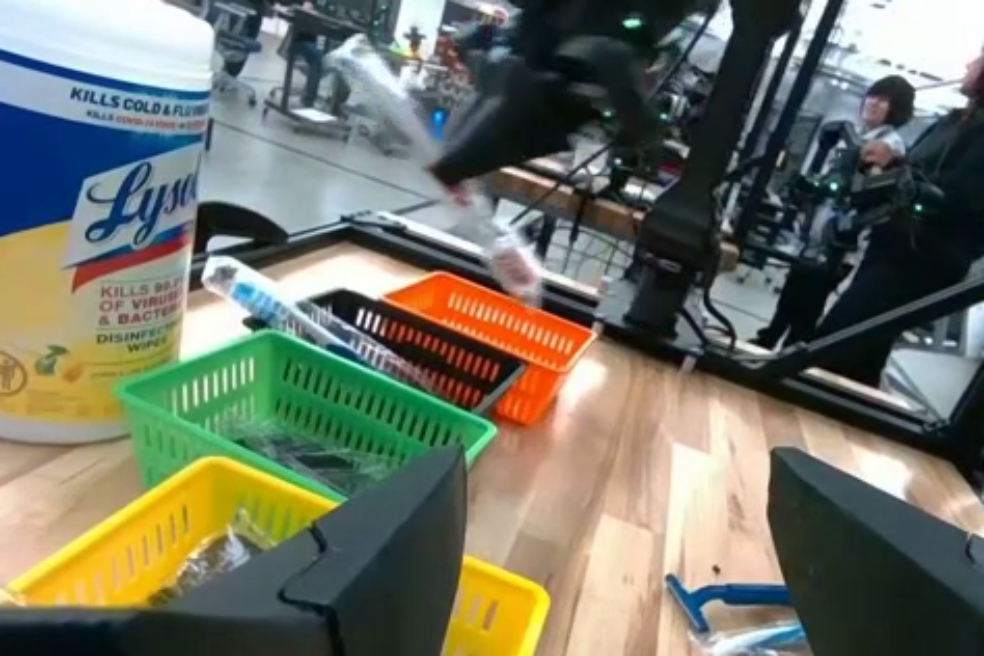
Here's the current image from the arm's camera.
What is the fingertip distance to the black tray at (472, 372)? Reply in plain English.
Straight-line range from the fingertips to the black tray at (472, 372): 39.7 centimetres.
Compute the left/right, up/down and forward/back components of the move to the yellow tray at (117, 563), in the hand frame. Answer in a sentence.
To land the fingertips on the yellow tray at (117, 563), translate the gripper 16.9 centimetres left, 8.9 centimetres down and 10.2 centimetres forward.
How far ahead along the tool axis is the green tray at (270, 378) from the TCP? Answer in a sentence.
Projected onto the approach axis, the distance from the fingertips to the green tray at (270, 378) comes to 28.2 centimetres.
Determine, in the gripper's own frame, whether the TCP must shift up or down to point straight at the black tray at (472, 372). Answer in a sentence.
In the end effector's frame, the vertical direction toward the black tray at (472, 372) is down.
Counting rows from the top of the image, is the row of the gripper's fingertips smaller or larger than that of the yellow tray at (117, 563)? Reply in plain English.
The row number is smaller for the gripper's fingertips.
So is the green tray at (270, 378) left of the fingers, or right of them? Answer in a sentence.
Aligning the TCP with the green tray at (270, 378) requires a shift to the left.
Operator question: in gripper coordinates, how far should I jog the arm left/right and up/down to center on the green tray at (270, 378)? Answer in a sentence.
Aligning the claw with the green tray at (270, 378) in gripper coordinates takes 18.8 centimetres left and 8.7 centimetres down.
